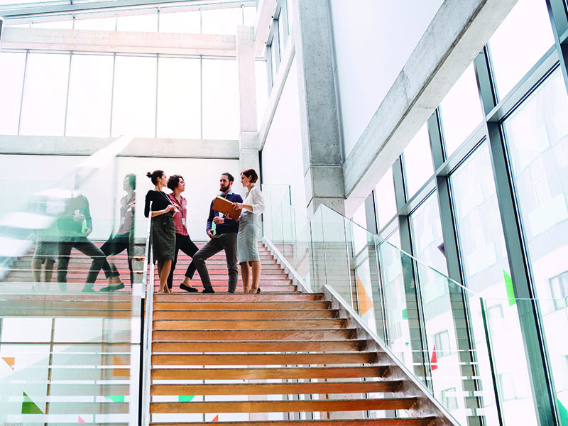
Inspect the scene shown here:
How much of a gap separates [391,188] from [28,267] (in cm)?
906

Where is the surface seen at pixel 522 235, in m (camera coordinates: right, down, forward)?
(2.73, 0.26, 7.19)

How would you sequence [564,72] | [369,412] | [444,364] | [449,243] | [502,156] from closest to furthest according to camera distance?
1. [444,364]
2. [564,72]
3. [502,156]
4. [449,243]
5. [369,412]

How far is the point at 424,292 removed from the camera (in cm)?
534

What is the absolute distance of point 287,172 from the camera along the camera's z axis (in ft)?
46.7

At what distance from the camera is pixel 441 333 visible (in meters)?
5.02

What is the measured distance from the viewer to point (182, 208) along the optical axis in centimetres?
827

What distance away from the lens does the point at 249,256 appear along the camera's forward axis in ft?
25.1

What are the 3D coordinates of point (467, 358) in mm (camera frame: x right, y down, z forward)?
(1375, 1093, 4707)

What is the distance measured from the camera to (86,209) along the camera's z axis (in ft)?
13.6

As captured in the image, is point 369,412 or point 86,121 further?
point 86,121

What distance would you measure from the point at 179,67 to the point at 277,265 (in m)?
11.1

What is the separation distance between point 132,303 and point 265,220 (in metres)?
8.17

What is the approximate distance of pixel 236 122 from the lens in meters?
19.6

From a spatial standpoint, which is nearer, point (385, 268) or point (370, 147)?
point (385, 268)

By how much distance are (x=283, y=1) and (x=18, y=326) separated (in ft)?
54.3

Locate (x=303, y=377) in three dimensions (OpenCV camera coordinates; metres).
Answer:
(0.18, 1.53, 5.83)

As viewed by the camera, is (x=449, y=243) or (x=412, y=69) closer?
(x=412, y=69)

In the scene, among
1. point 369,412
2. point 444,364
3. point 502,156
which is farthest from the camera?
point 369,412

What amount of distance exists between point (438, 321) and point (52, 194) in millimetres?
3117

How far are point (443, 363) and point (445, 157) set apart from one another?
465 centimetres

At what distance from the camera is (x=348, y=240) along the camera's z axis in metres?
7.39

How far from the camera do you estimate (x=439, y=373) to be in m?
5.04
